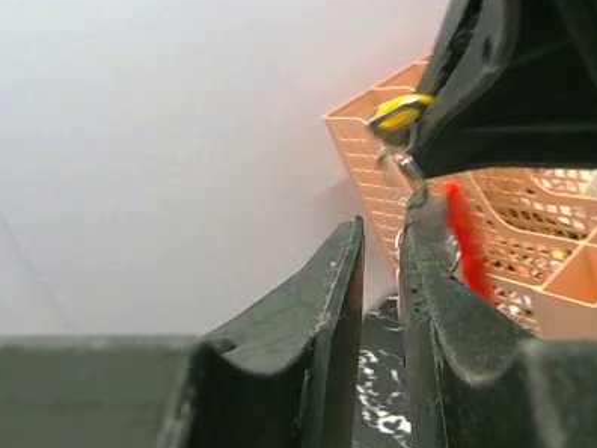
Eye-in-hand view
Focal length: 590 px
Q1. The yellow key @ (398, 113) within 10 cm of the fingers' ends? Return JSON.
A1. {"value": true}

